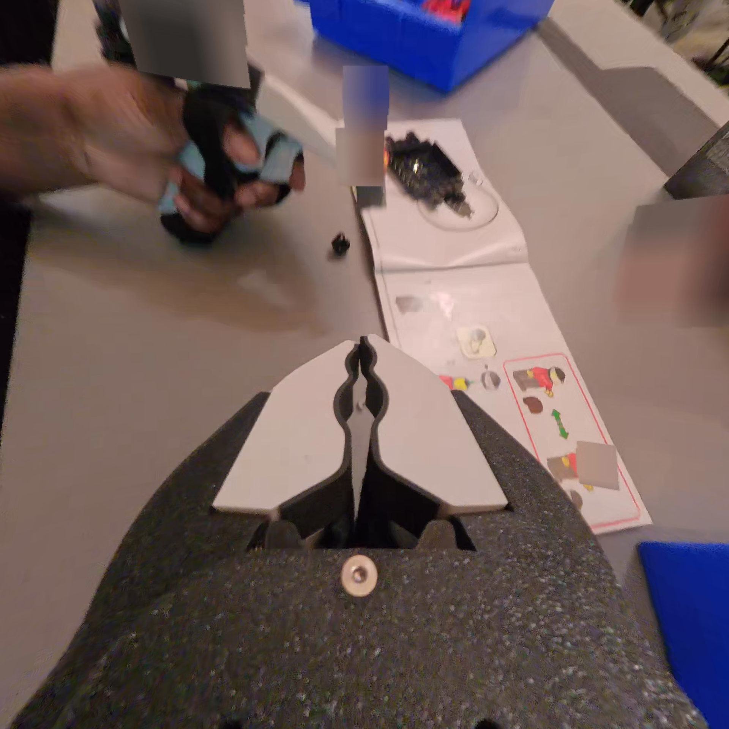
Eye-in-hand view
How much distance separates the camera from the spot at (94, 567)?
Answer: 14.7 cm
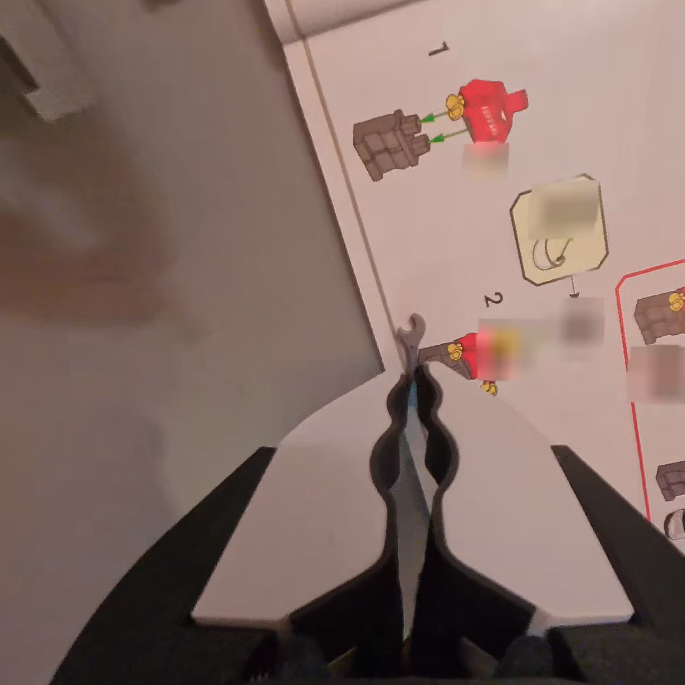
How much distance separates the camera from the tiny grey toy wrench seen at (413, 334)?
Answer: 14.1 cm
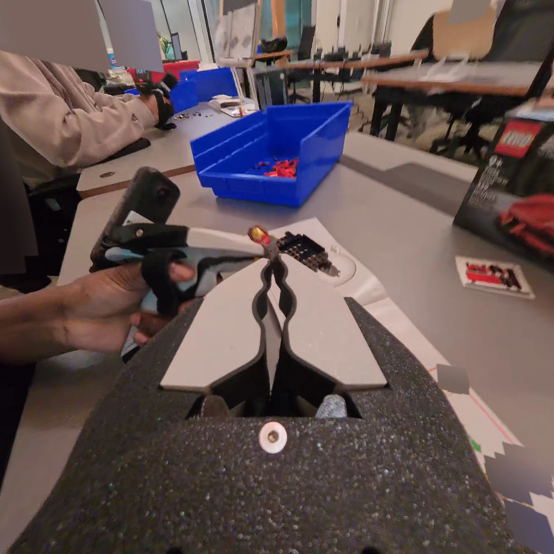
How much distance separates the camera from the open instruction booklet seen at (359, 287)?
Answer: 27.5 cm
